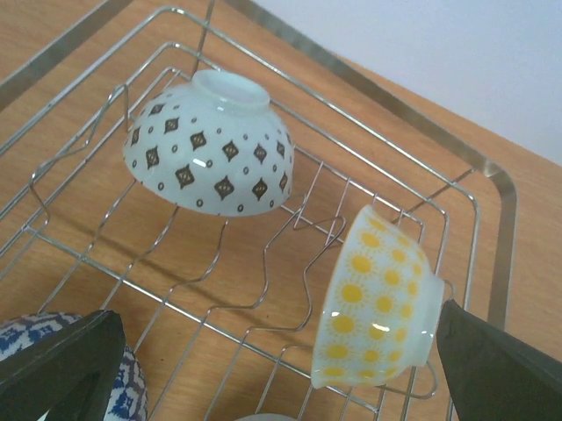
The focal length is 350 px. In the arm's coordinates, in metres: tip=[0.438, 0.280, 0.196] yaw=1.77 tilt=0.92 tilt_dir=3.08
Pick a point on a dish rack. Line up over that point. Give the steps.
Dish rack: at (198, 319)
Where the gripper would land: (201, 350)
Gap right in the image: about -0.006 m
Gap up in the image: about 0.020 m
Image right, in the arm's axes = (cos(yaw), sin(yaw)) = (cos(1.77), sin(1.77)) = (-0.198, 0.980)
Image up, in the arm's axes = (-sin(yaw), cos(yaw)) = (-0.980, -0.198)
Move = gap right * image right + gap up * image up = -0.006 * (-0.198, 0.980) + 0.020 * (-0.980, -0.198) = (-0.018, -0.010) m
Goal = tip + move = (0.438, 0.280) + (-0.018, -0.010) = (0.420, 0.270) m
Distance to move = sqrt((-0.018)^2 + (-0.010)^2) = 0.021 m
Lined up already (within 0.02 m)? 0.021 >= 0.02, so no
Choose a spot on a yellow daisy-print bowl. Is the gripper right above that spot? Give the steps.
Yellow daisy-print bowl: at (381, 310)
Where the gripper would land: (201, 350)
Gap right in the image: about 0.076 m
Gap up in the image: about 0.016 m
Image right, in the arm's axes = (cos(yaw), sin(yaw)) = (cos(1.77), sin(1.77)) = (-0.198, 0.980)
Image up, in the arm's axes = (-sin(yaw), cos(yaw)) = (-0.980, -0.198)
Move = gap right * image right + gap up * image up = 0.076 * (-0.198, 0.980) + 0.016 * (-0.980, -0.198) = (-0.031, 0.071) m
Goal = tip + move = (0.438, 0.280) + (-0.031, 0.071) = (0.407, 0.351) m
Distance to move = sqrt((-0.031)^2 + 0.071^2) = 0.077 m
Lined up (within 0.02 m)? 0.077 >= 0.02, so no
